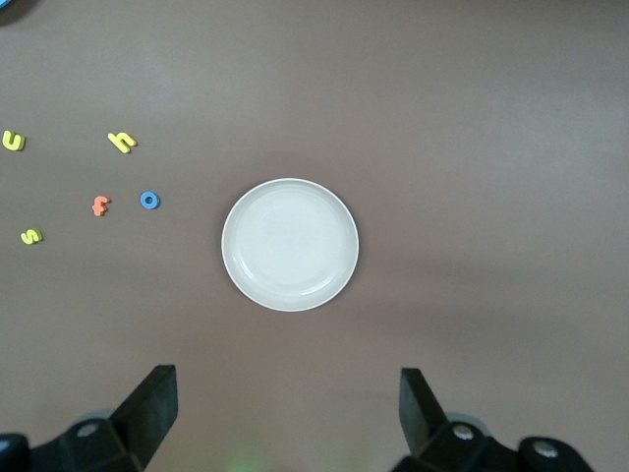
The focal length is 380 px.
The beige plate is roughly 200 mm across.
